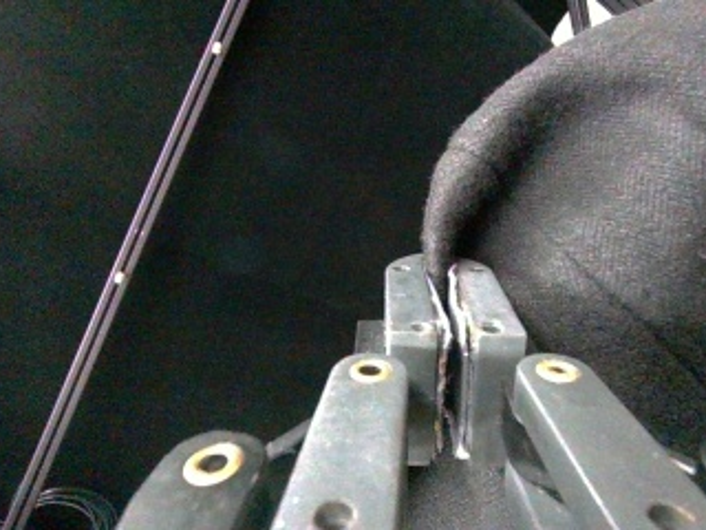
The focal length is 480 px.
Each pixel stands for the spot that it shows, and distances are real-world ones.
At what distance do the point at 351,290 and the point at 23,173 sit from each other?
0.736m

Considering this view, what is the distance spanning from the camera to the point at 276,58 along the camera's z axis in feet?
3.480

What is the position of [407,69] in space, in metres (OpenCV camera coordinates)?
(0.132, -0.470, 1.145)

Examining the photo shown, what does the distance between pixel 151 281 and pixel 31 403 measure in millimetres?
367

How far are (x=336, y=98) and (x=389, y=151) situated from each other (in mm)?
178

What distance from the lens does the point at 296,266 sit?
1.190m

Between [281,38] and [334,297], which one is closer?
[281,38]

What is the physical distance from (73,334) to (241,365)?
368mm

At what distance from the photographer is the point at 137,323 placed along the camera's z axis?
44.15 inches

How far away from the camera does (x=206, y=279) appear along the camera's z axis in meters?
1.138

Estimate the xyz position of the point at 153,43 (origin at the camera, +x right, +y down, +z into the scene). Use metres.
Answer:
(-0.395, -0.441, 0.982)

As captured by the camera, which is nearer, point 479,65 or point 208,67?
point 208,67

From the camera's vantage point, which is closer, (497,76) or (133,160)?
(133,160)

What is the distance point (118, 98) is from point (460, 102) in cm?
77.4

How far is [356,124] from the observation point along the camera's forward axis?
114.3 centimetres

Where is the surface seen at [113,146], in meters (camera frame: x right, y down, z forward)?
(-0.483, -0.240, 1.009)

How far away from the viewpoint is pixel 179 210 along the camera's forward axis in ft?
3.554

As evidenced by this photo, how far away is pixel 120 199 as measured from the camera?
1.037 meters

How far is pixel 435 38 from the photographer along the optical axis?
1148 millimetres

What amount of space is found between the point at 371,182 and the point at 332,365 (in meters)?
0.494

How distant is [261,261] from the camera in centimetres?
116.4
